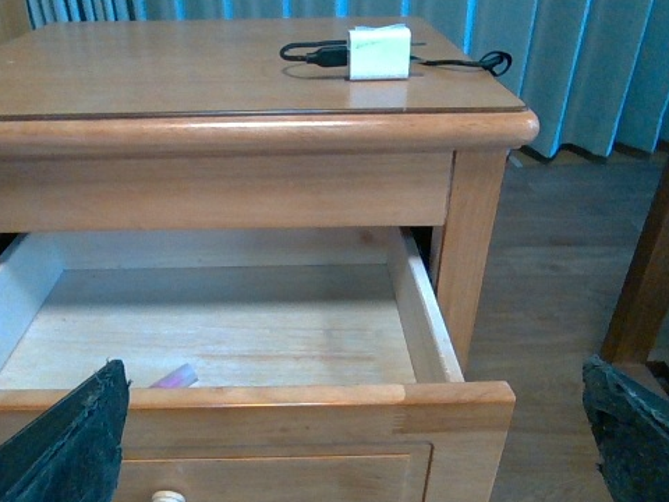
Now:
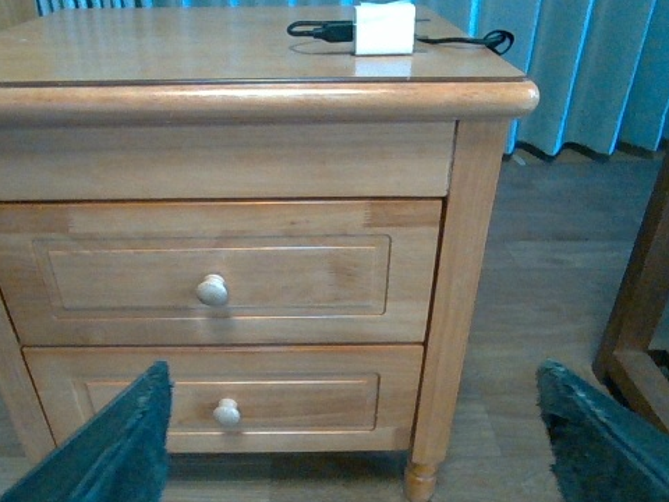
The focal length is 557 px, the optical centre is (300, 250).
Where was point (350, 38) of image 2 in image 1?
[344, 63]
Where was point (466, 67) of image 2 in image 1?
[463, 94]
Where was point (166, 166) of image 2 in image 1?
[157, 198]
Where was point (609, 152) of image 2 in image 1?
[606, 154]
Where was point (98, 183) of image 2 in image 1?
[87, 215]
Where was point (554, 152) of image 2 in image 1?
[550, 154]
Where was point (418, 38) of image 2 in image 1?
[414, 60]
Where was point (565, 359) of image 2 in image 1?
[565, 369]
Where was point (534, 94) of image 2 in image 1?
[534, 124]
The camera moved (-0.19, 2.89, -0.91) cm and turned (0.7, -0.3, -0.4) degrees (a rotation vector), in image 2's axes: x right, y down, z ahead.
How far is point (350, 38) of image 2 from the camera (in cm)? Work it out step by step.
Same point in image 1: (344, 63)
Lens distortion: small
Without the rotation = (344, 63) rotated by (-0.7, 0.3, 0.4) degrees = (348, 71)
Disparity in y = 71 - 38 = 33 px
Pixels from centre = 71 - 250 = -179 px
Depth = (focal length * move down - pixels from centre * move ahead) / disparity = (557 * 2.89 - (-179) * (-0.91)) / 33 = (1609.73 - 162.89) / 33 = 1446.84 / 33 = 43.8 cm
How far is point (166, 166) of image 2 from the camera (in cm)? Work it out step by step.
Same point in image 1: (157, 198)
Lens distortion: small
Without the rotation = (157, 198) rotated by (-0.7, 0.3, 0.4) degrees = (161, 204)
Disparity in y = 204 - 166 = 38 px
Pixels from centre = 204 - 250 = -46 px
Depth = (focal length * move down - pixels from centre * move ahead) / disparity = (557 * 2.89 - (-46) * (-0.91)) / 38 = (1609.73 - 41.86) / 38 = 1567.87 / 38 = 41.3 cm
